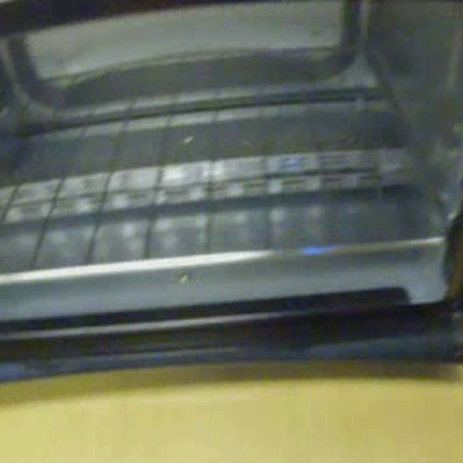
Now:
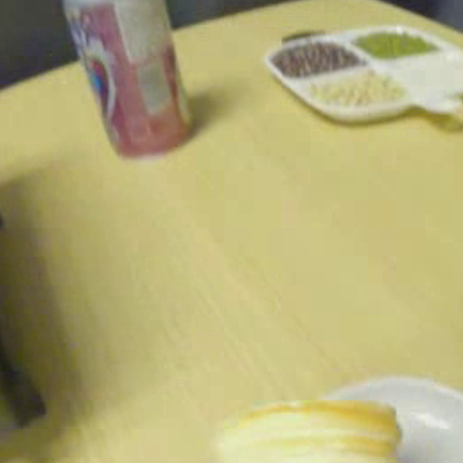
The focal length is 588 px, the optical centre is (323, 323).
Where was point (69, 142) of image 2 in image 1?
out of view
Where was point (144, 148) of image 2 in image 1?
out of view
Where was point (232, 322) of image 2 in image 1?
out of view
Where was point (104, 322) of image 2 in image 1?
out of view
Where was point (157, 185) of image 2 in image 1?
out of view
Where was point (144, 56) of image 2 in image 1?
out of view
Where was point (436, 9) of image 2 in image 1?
out of view
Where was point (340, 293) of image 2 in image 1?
out of view
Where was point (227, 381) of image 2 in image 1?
out of view
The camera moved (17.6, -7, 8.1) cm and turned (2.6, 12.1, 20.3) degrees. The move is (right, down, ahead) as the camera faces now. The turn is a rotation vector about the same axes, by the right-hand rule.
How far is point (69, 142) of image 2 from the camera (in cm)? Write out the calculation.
Match in image 1: out of view, so can't triangulate
Depth ≈ 39.8 cm
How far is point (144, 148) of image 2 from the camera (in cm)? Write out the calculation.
Match in image 1: out of view, so can't triangulate
Depth ≈ 37.1 cm
